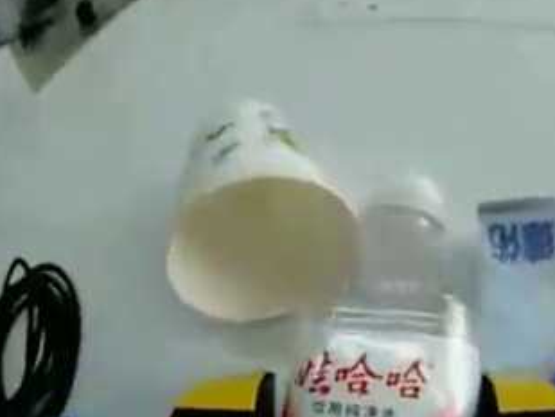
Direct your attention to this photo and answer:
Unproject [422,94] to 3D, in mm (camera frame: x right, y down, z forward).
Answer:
(86, -71, 214)

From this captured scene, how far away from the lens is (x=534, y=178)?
6.00 inches

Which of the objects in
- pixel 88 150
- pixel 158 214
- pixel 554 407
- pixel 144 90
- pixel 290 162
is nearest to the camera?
pixel 554 407

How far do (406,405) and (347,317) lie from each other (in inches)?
1.10

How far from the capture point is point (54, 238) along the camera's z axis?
24.7 centimetres

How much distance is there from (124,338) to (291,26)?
0.952 ft

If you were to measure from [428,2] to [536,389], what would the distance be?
333 mm

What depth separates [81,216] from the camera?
249 mm

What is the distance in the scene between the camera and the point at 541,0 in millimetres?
260

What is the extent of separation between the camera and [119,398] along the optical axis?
155 mm

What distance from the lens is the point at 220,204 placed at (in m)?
0.122

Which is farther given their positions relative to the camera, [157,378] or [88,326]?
[88,326]

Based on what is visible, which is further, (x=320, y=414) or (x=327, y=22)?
(x=327, y=22)

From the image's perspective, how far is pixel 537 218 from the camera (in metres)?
0.122

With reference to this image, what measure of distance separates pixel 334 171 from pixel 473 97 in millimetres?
98

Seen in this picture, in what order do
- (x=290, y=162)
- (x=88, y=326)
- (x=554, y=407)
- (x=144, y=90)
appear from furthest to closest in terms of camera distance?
(x=144, y=90) → (x=88, y=326) → (x=290, y=162) → (x=554, y=407)

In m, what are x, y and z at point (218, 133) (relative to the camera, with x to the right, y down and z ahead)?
(-0.024, -0.029, 0.147)

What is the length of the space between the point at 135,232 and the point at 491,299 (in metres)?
0.191

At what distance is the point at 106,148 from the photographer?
0.294 metres

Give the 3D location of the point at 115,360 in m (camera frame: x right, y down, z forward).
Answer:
(-0.085, 0.073, 0.169)

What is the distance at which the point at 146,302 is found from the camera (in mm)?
183

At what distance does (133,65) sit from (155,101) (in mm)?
121
